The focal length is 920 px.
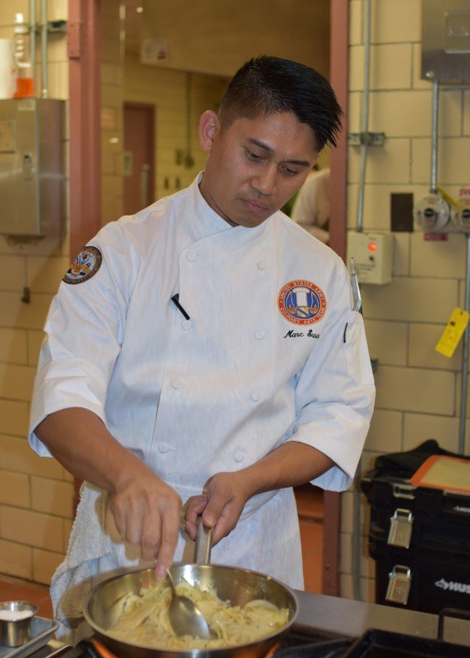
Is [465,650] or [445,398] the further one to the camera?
[445,398]

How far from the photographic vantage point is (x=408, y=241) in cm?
330

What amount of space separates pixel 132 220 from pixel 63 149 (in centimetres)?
210

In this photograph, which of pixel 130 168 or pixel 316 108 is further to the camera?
pixel 130 168

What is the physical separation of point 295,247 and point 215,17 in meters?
5.09

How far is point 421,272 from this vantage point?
10.8 ft

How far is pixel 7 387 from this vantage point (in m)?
4.16

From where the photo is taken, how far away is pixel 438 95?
3193mm

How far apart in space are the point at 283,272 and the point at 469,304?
4.65 feet

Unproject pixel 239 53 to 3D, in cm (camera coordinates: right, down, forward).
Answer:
(3, -207, 691)

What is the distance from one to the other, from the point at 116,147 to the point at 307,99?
2.58 m

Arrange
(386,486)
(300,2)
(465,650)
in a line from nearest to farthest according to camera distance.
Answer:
(465,650) < (386,486) < (300,2)

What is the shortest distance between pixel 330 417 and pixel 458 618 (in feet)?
1.63

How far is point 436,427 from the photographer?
131 inches

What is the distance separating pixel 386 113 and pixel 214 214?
1.57m

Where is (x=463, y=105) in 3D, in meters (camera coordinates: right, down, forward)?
(0.79, -0.77, 3.18)

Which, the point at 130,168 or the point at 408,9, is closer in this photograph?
the point at 408,9

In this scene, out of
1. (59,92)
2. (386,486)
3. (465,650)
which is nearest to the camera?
(465,650)

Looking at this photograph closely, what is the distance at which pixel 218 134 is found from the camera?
72.2 inches

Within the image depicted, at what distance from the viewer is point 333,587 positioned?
3517 millimetres

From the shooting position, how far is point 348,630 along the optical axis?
4.78ft

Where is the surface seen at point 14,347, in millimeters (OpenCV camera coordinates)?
(-995, 85, 4133)

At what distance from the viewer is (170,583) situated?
4.50 feet
